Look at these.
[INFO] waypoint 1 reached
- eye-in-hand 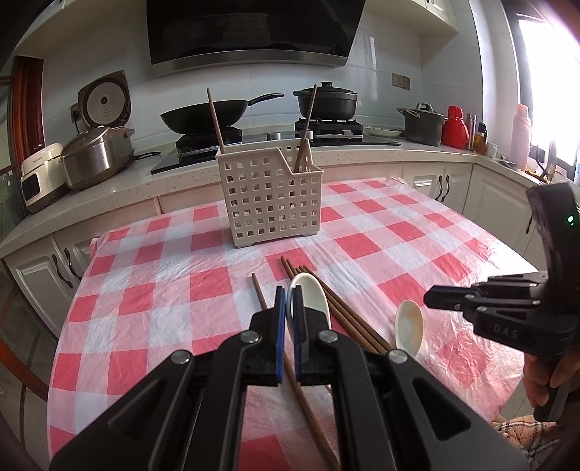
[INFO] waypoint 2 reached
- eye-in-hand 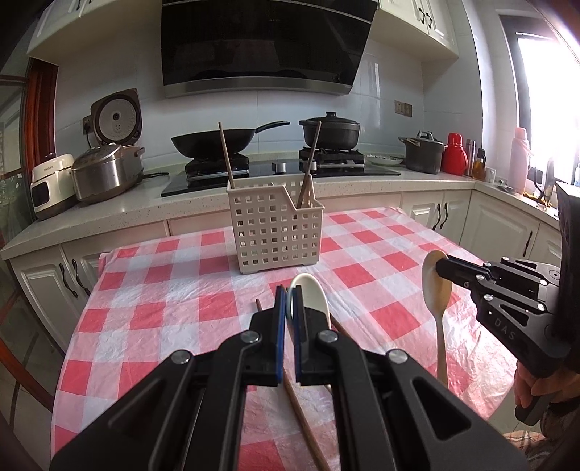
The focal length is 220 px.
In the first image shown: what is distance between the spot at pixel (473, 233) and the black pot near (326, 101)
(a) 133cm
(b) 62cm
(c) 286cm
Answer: (b) 62cm
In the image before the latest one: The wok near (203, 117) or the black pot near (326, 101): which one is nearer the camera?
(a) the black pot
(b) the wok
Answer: (b) the wok
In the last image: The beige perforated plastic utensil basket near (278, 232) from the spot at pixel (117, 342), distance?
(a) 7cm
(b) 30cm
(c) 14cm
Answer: (b) 30cm
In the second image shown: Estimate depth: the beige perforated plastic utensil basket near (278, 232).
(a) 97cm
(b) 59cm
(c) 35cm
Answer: (c) 35cm
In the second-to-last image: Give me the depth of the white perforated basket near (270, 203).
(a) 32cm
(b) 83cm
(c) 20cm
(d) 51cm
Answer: (a) 32cm
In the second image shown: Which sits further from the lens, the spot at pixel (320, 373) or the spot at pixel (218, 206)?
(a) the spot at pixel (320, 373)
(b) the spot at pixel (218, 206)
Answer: (b) the spot at pixel (218, 206)
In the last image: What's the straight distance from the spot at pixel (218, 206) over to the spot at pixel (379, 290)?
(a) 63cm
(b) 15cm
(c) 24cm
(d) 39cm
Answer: (d) 39cm
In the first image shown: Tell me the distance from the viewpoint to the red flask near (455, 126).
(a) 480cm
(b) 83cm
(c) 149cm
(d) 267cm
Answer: (b) 83cm
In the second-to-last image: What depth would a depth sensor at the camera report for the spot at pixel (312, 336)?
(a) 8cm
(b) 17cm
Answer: (a) 8cm
